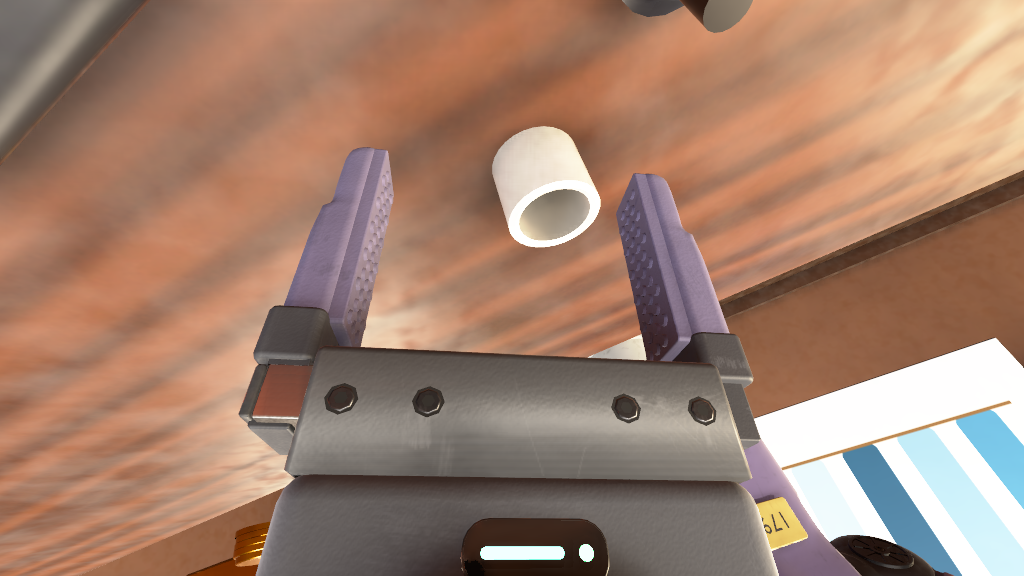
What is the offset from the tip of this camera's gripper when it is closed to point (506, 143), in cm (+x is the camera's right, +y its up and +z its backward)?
(-0.2, 2.5, -3.9)

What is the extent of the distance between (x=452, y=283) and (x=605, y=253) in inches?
3.51

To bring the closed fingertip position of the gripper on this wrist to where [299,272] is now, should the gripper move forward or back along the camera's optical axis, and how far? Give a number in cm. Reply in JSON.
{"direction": "back", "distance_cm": 3.8}

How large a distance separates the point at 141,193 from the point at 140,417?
0.691 ft

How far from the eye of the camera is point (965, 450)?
892 mm

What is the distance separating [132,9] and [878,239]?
2910 millimetres

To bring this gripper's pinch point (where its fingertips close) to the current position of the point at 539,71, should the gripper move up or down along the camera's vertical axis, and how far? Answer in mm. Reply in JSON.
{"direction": "up", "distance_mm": 42}

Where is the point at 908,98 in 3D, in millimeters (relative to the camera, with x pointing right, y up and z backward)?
(183, 88, -199)

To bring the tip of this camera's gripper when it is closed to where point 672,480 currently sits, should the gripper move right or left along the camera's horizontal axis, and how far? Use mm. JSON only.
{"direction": "right", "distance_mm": 24}

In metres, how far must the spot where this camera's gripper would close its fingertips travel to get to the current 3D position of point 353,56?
0.060

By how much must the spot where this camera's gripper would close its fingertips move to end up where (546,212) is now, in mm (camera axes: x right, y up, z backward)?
(15, 1, -56)

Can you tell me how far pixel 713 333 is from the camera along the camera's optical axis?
3.59 inches

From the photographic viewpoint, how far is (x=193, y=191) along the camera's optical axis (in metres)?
0.152

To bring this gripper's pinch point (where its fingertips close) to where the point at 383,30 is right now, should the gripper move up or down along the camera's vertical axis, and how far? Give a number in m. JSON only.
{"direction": "up", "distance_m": 0.043}

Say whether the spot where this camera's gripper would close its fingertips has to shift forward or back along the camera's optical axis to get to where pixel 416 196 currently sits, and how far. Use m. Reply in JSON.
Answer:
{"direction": "forward", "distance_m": 0.052}

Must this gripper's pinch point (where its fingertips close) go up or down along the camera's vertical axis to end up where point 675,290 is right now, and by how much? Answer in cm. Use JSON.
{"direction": "down", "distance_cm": 3.1}

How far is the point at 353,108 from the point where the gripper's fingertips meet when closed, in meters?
0.060

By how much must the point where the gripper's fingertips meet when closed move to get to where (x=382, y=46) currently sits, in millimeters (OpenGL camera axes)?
(-38, 41, 0)

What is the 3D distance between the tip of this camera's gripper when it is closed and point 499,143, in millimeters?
47

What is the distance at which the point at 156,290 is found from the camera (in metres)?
0.189
